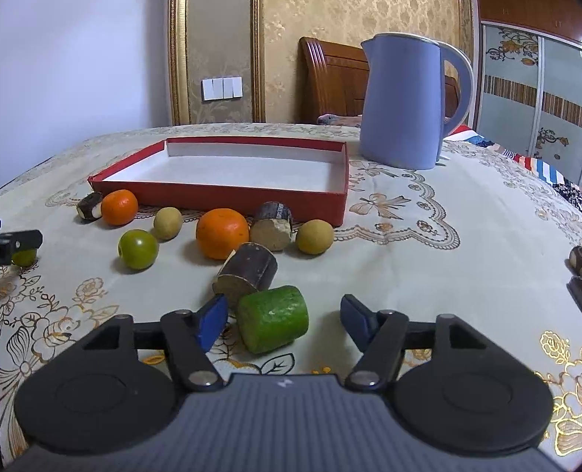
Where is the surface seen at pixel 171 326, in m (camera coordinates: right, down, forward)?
(-0.039, 0.030, 0.082)

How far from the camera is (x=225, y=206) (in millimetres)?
271

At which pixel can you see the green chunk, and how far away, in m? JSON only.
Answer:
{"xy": [273, 319], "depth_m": 0.132}

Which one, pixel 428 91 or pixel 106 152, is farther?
pixel 106 152

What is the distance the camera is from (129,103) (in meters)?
0.881

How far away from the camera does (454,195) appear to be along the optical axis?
334 millimetres

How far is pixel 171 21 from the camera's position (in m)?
0.732

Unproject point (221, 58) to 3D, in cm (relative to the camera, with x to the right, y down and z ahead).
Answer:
(-28.0, -72.4, 93.2)

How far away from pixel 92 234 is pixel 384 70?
47.7 cm

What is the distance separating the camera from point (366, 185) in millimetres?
346

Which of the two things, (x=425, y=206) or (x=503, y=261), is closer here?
(x=503, y=261)

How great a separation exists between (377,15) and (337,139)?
145.0 centimetres

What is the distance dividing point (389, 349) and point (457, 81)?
2.960m

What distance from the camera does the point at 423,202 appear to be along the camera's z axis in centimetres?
31.0

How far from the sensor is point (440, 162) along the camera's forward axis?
46.2 cm

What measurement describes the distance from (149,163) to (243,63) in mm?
849

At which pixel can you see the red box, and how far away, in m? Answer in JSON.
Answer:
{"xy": [217, 199], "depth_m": 0.267}

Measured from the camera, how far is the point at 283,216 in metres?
0.220

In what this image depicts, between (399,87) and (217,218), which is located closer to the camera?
(217,218)
